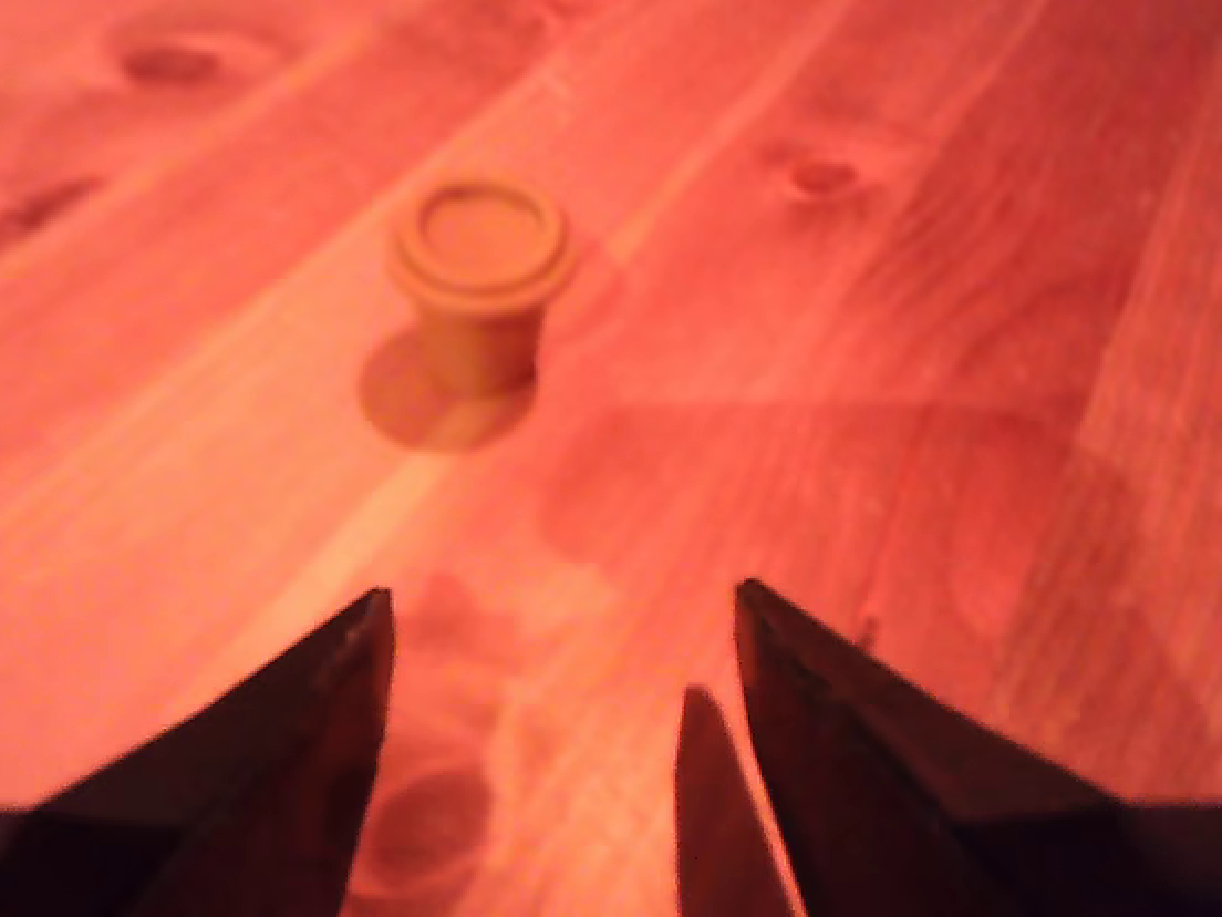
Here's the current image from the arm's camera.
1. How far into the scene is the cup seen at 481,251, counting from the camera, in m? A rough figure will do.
0.16
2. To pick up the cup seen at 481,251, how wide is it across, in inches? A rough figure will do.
1
